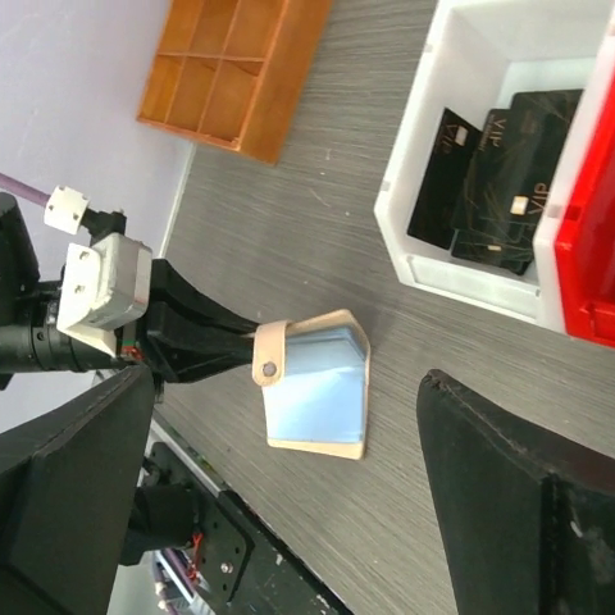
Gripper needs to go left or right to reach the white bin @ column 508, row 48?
Right.
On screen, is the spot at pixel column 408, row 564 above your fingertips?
No.
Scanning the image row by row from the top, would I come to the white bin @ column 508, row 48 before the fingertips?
Yes.
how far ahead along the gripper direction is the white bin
Approximately 283 millimeters.
